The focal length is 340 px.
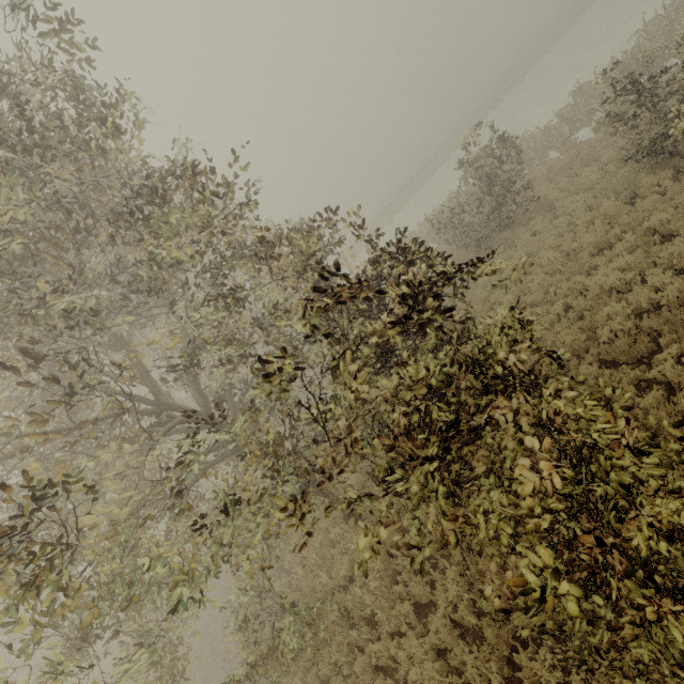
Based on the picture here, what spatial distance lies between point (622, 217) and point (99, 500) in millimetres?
14073

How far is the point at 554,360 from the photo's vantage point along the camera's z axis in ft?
12.7

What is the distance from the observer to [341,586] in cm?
916

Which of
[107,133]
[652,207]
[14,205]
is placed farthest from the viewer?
[652,207]

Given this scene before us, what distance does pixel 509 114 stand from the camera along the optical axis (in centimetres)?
3341

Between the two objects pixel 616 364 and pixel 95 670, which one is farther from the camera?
pixel 95 670

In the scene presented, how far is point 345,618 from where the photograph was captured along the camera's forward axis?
8156 mm

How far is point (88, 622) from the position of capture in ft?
12.0

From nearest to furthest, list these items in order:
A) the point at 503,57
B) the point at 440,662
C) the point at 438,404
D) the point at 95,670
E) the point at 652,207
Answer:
the point at 438,404, the point at 440,662, the point at 652,207, the point at 95,670, the point at 503,57

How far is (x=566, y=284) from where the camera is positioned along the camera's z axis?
948 centimetres

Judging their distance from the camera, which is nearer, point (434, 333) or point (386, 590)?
point (434, 333)

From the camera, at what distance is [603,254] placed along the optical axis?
9.99 m

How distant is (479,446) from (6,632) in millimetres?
5136

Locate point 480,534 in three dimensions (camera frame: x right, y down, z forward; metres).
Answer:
(1.10, 1.53, 2.71)

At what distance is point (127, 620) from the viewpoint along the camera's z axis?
7520 millimetres

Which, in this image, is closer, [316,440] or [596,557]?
[596,557]

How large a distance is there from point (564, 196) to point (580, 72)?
67.6 ft

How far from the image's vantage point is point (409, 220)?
35000 mm

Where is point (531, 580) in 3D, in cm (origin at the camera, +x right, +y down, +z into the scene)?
(97, 122, 175)
